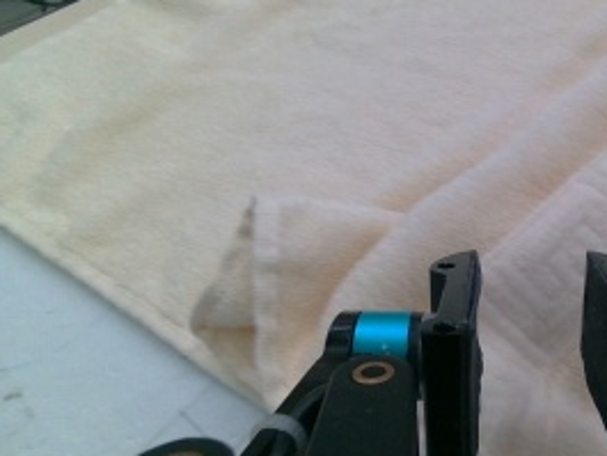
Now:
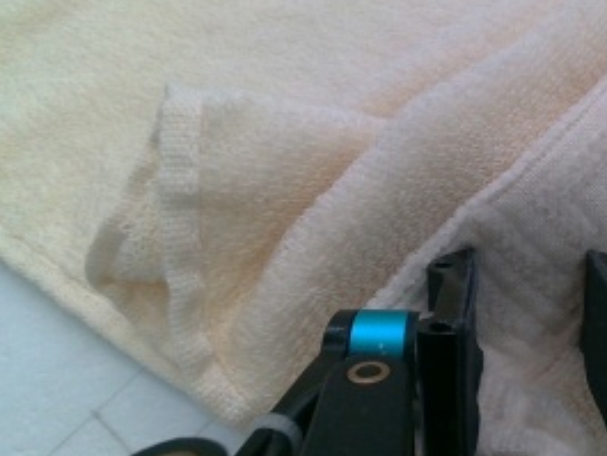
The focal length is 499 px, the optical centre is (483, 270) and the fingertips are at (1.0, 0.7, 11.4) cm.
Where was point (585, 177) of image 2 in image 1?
[551, 247]
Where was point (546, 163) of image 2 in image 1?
[523, 238]
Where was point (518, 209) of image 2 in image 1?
[506, 268]
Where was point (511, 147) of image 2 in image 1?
[497, 227]
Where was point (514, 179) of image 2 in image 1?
[501, 248]
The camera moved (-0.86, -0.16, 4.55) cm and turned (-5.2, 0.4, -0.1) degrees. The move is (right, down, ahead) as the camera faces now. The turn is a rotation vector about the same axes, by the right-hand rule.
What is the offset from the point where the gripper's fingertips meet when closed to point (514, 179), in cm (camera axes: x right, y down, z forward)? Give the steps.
Same point in image 1: (501, 248)
Lens distortion: small
With the camera's turn undone = (501, 248) rotated by (5.2, -0.4, 0.1) degrees = (498, 202)
Shift in y = 202 - 179 = 23 px
Pixels from centre = 202 - 270 = -68 px
Depth = (focal length * move down - pixels from centre * move ahead) / shift = (499 * (-0.16) - (-68) * 4.55) / 23 = (-79.84 - (-309.4)) / 23 = 229.56 / 23 = 10.0 cm
Right of the camera = (x - centre x) * depth / focal length = (514 - 483) * 10.0 / 499 = 0.6 cm
Down from the camera = (y - centre y) * depth / focal length = (179 - 270) * 10.0 / 499 = -1.8 cm
Offset = (right, down, depth) - fingertips = (0.6, -1.8, 10.0) - (1.0, 0.7, 11.4) = (-0.4, -2.5, -1.4) cm
Between the fingers? no
